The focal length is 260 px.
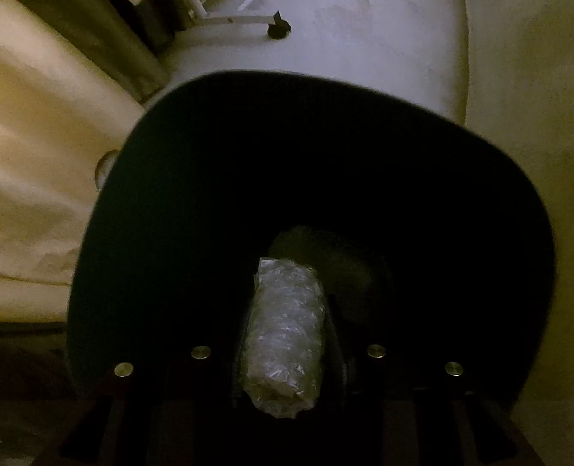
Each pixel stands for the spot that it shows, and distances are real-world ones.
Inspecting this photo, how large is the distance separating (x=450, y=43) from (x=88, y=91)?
27.94 inches

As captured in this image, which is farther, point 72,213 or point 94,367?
point 72,213

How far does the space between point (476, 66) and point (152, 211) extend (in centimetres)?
42.3

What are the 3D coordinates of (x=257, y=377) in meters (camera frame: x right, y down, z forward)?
(-0.010, 0.047, 0.077)

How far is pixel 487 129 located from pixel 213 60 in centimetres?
53.9

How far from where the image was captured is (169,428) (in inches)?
1.78

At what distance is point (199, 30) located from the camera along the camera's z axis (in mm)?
513

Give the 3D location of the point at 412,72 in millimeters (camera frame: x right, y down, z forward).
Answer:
(232, -297, 382)

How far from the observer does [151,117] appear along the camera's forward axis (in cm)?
11.4

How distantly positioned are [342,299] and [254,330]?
245 millimetres

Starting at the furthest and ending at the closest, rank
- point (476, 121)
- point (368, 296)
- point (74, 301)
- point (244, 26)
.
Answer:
point (244, 26) → point (368, 296) → point (476, 121) → point (74, 301)

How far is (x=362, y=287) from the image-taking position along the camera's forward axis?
0.317 metres

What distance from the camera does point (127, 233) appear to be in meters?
0.134

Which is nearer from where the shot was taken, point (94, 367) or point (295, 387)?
point (295, 387)

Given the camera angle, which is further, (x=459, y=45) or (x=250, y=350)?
(x=459, y=45)

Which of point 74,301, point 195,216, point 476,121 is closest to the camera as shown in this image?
point 74,301

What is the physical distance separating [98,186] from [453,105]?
746mm

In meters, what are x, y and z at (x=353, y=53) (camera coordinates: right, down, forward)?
(0.129, -0.348, 0.413)

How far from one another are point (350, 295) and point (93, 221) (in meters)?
0.289

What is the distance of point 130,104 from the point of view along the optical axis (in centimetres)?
39.4

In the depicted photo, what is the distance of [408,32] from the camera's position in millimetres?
399

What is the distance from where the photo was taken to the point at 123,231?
131 millimetres

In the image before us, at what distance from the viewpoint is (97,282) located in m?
0.121
